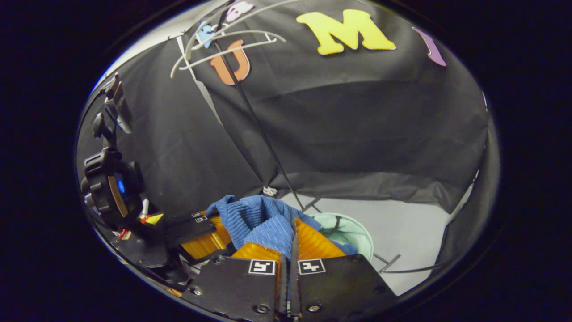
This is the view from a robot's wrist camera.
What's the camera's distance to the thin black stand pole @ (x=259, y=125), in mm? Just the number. 654
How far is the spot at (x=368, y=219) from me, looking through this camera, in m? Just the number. 0.775
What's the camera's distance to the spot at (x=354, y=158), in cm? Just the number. 74.7
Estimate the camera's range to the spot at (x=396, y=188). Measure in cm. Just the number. 74.4
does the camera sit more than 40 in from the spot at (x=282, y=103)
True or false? False.
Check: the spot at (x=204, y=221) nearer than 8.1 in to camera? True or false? True.
